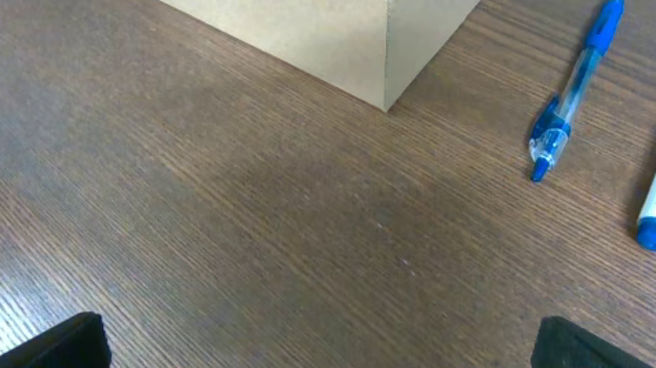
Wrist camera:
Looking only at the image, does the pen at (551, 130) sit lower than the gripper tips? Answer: nope
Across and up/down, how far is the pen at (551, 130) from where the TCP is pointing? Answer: right 10.9 cm and up 0.0 cm
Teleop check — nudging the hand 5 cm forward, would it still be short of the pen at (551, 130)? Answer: yep
